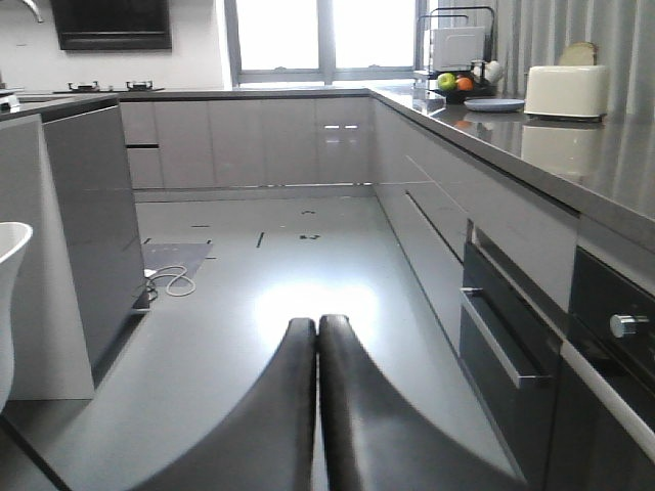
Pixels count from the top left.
The surface at 519,233 is how far from the camera?
It's about 3.6 ft away.
The surface at 531,277 is how far from the camera?
It's about 3.4 ft away.
The surface at 169,181 is how far from the camera?
It's about 12.8 ft away.
The surface at 359,174 is how far from the camera?
It's about 12.9 ft away.
The surface at 379,185 is how far from the camera?
It's about 11.5 ft away.
